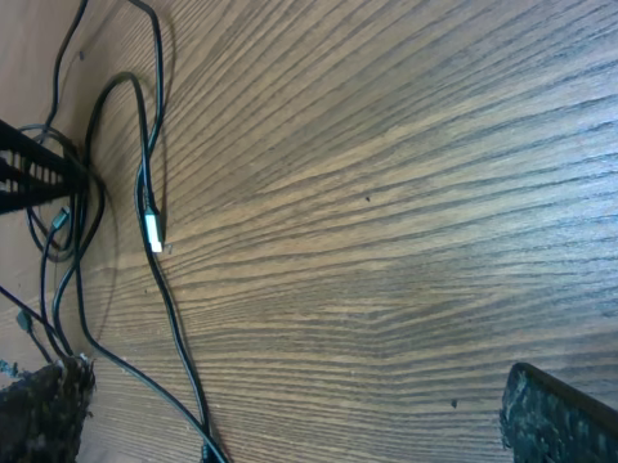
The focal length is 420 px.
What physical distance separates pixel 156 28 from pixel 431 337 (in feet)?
0.920

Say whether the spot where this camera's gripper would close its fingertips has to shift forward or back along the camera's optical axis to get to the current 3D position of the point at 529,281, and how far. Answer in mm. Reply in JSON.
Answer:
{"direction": "forward", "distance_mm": 46}

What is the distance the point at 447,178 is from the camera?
0.159 meters

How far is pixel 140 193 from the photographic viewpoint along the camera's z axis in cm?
31.6

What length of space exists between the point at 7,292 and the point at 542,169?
0.710 meters

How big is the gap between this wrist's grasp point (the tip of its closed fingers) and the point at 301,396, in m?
0.125

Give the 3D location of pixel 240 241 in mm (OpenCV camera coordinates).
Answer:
(-40, 6, 242)

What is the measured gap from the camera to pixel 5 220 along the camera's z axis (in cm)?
61.0

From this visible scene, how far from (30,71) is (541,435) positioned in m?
0.650

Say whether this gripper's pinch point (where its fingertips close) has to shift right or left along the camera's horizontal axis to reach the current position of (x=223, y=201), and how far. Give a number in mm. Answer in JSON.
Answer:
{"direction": "left", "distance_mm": 50}

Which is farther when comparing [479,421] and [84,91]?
[84,91]

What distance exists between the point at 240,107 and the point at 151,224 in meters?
0.117

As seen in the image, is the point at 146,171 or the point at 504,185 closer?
the point at 504,185

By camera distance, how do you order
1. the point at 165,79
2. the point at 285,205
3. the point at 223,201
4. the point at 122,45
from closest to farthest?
1. the point at 285,205
2. the point at 223,201
3. the point at 165,79
4. the point at 122,45

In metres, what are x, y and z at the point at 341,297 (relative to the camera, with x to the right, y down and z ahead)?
(0.015, 0.031, 0.193)

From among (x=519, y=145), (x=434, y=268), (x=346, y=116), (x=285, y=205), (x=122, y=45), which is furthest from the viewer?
(x=122, y=45)

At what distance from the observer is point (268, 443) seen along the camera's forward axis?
0.748 ft

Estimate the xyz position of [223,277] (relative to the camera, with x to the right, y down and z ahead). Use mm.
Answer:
(-52, 28, 253)

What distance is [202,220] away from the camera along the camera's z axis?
0.266m

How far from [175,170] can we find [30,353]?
414 millimetres

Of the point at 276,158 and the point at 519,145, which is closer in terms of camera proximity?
the point at 519,145

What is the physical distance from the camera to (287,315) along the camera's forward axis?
217 millimetres

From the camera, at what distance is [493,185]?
148mm

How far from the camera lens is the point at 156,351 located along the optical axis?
1.014ft

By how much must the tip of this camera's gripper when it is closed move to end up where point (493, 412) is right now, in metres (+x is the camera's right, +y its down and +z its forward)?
(0.067, 0.030, 0.054)

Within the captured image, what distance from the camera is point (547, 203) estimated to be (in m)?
0.137

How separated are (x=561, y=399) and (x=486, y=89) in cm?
11.1
